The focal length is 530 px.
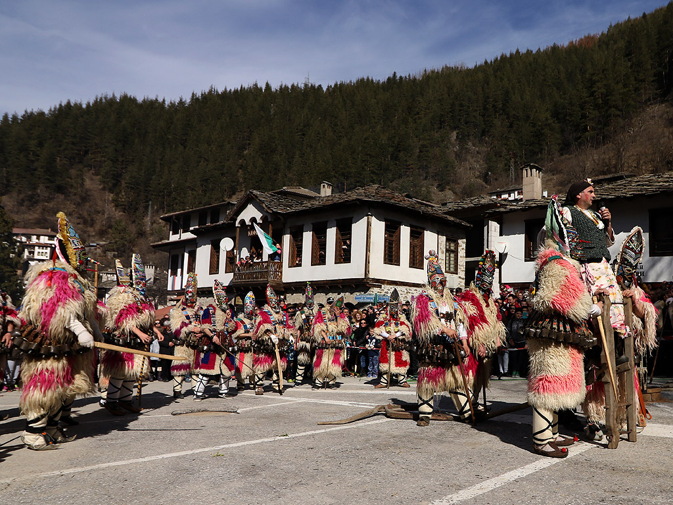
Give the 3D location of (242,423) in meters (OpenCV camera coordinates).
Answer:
(-1.38, 2.52, 7.76)

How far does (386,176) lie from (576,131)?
21545 mm

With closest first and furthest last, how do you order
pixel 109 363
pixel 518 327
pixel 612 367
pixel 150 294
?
1. pixel 612 367
2. pixel 109 363
3. pixel 518 327
4. pixel 150 294

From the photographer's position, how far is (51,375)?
6156mm

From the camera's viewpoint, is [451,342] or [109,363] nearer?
[451,342]

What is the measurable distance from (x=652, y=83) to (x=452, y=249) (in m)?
41.1

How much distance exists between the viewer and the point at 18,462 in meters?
5.48

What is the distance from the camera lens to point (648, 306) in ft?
21.3

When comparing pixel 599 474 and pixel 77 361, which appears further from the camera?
pixel 77 361

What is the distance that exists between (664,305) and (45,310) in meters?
12.4

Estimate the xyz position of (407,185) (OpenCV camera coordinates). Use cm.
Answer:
(707, -668, 5225)

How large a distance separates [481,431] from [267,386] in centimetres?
783

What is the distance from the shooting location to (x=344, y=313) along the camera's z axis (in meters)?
14.0

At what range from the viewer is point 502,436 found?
20.8 ft

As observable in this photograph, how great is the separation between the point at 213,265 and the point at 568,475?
110 ft

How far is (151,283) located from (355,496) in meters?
56.2

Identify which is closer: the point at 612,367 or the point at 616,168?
the point at 612,367

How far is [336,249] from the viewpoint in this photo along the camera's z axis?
27.9 m

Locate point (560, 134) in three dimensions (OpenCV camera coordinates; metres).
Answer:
(25.73, -13.52, 60.44)

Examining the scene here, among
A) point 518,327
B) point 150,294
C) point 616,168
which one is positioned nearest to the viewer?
point 518,327

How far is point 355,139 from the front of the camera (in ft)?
239

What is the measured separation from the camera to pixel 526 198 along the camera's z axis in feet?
97.1

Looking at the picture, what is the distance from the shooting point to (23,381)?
6152 millimetres
